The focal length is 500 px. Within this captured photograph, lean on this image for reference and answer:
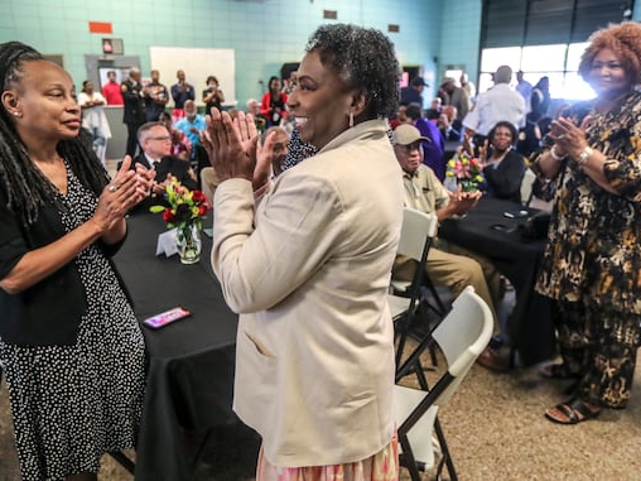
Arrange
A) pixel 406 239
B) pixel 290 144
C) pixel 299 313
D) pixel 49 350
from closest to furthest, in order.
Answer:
1. pixel 299 313
2. pixel 49 350
3. pixel 290 144
4. pixel 406 239

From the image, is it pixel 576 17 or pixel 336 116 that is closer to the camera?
pixel 336 116

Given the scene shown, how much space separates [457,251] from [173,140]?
307cm

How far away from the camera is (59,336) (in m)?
1.23

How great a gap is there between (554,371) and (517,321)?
34 cm

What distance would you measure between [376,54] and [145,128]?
319 cm

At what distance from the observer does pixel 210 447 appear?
2.09 meters

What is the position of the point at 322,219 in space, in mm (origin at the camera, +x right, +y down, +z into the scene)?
(3, -34, 791)

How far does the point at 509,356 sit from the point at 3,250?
243cm

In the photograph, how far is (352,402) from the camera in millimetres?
935

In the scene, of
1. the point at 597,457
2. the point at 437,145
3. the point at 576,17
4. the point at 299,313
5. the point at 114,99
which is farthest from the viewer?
the point at 576,17

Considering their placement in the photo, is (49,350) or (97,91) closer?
(49,350)

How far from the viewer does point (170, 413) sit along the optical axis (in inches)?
56.3

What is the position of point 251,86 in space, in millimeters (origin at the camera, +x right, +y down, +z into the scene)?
(-1478, -3309, 10668)

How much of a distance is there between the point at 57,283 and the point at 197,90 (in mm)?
9386

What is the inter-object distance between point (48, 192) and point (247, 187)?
0.59 meters

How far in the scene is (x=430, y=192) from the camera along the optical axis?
314cm

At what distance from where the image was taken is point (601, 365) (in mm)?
2208

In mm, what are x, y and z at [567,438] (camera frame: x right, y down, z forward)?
(1078, 866, 2165)

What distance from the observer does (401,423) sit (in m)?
1.55

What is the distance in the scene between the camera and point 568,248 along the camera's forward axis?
2.15m

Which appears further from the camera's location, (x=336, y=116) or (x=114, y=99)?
(x=114, y=99)

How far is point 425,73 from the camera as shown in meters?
13.0
